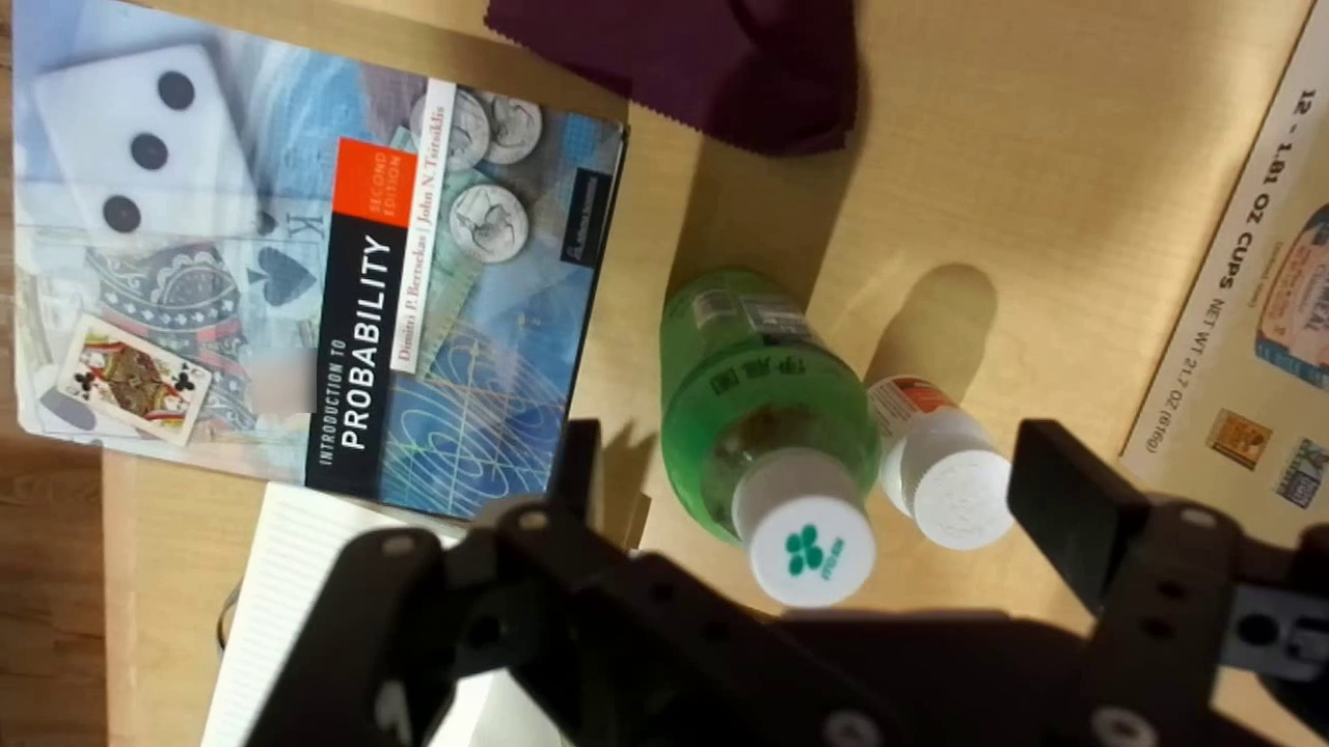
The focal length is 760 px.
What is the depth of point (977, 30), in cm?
33.3
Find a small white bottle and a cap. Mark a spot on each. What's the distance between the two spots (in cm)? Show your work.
Small white bottle: at (943, 465), depth ≈ 29.5 cm
Cap: at (801, 520), depth ≈ 17.1 cm
Gap across the image ≈ 7.7 cm
Depth gap = 29.5 − 17.1 = 12.4 cm
Distance = √(gap across the image² + depth gap²) = √(7.7² + 12.4²) = 14.6 cm
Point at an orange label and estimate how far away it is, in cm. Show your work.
Pixel: (376, 169)
Edge pixels: (336, 175), (412, 190)
Size in pixels = √((412 − 336)² + (190 − 175)²) = 77 px
True size ≈ 3.1 cm
Distance from the camera = focal length × true size / size in pixels = 760 × 3.1 / 77 = 30.6 cm
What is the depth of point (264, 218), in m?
0.319
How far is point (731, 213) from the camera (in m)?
0.353
